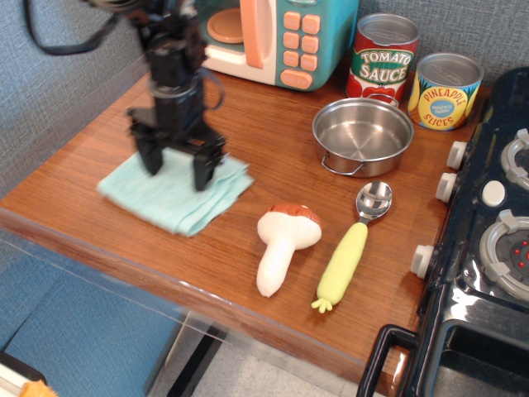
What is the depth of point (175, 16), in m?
0.367
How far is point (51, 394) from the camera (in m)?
0.257
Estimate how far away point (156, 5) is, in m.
0.350
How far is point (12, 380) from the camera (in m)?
0.264
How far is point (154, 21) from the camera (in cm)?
36.0
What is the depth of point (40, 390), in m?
0.259
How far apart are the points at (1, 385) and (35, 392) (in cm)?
2.0
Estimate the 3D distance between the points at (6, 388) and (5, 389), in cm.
0.1
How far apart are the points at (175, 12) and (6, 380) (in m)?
0.261
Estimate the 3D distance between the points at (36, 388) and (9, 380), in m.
0.016
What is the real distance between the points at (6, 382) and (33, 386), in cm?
1.5
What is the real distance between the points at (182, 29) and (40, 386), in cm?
26.5
